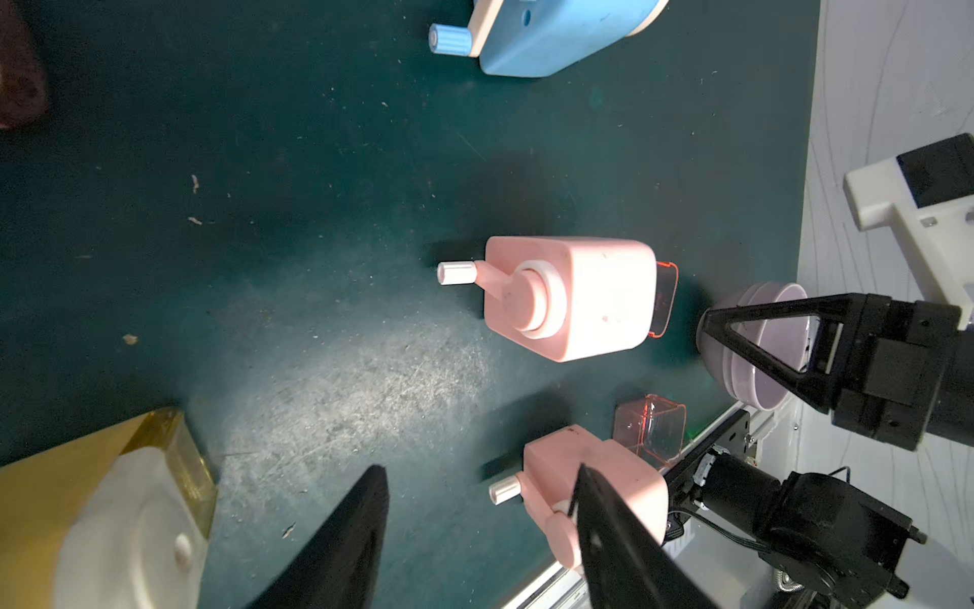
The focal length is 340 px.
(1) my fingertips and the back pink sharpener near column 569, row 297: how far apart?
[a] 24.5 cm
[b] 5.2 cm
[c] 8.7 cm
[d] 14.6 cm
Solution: [c]
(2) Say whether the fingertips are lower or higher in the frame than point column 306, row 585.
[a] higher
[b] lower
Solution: [a]
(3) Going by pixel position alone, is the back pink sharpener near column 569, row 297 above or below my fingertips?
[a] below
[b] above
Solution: [b]
